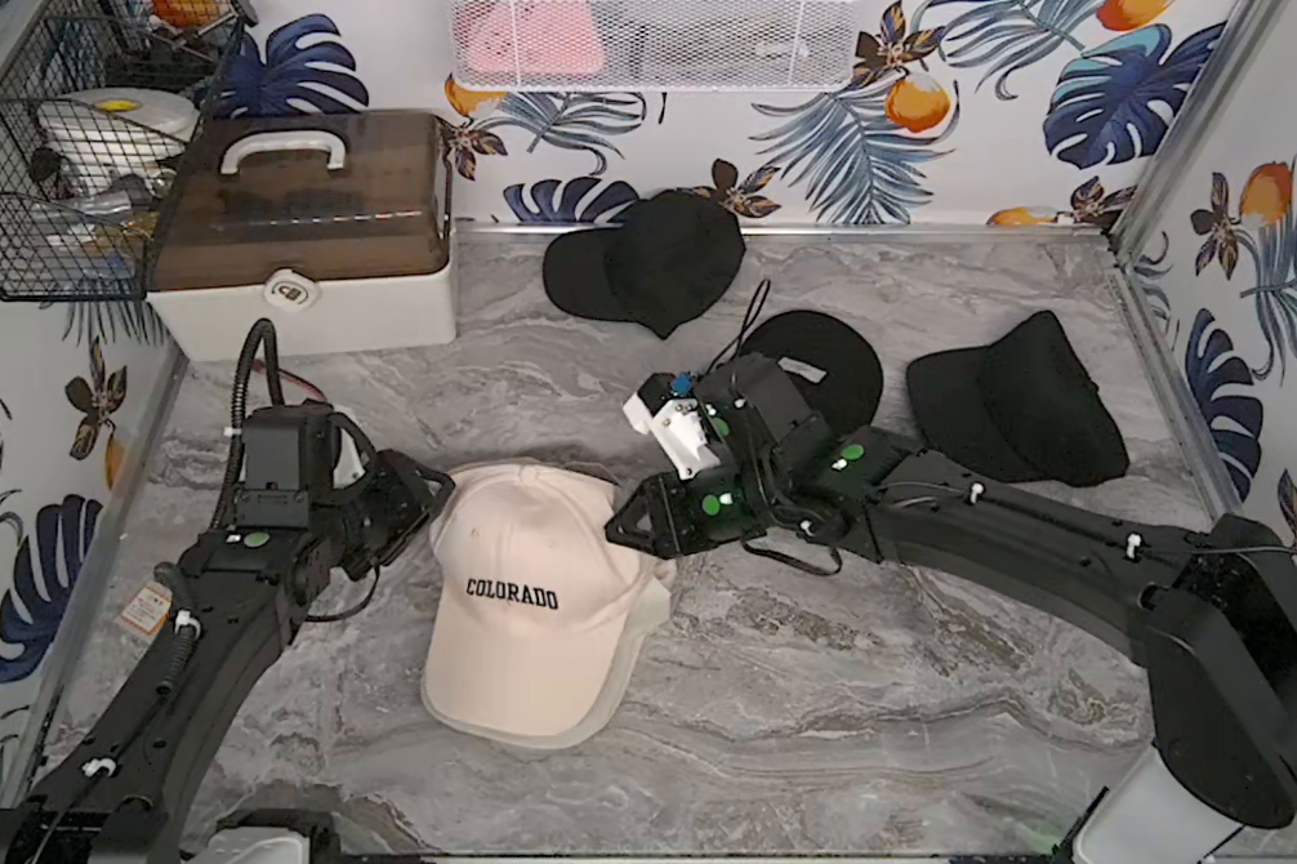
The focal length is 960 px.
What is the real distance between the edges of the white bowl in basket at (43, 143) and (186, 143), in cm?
12.3
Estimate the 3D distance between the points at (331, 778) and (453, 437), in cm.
35.5
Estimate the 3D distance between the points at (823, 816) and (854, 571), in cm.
22.9
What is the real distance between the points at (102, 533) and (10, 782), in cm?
24.8
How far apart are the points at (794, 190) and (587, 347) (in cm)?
34.6
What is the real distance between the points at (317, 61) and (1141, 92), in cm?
93.8
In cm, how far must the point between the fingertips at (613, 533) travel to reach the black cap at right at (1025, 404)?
49.4
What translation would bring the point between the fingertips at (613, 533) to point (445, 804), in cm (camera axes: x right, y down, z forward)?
-14.2, 22.8, -1.1
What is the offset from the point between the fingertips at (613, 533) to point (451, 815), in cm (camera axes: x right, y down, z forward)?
-13.5, 23.4, -1.9
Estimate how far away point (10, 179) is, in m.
0.808
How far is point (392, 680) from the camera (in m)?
0.883
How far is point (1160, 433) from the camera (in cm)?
106.2
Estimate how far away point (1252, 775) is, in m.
0.458
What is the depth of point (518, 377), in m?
1.096
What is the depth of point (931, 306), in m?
1.168
